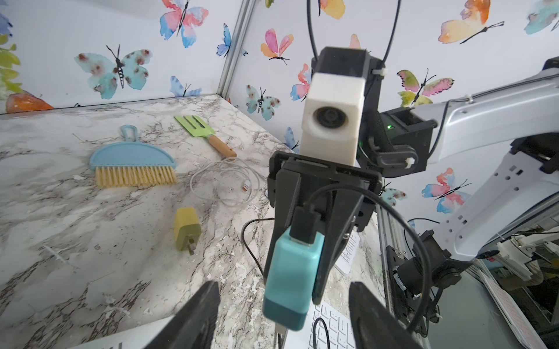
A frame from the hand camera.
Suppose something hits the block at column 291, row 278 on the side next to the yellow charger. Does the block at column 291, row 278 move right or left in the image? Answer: Right.
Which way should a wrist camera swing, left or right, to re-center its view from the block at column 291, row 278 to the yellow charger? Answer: Left.
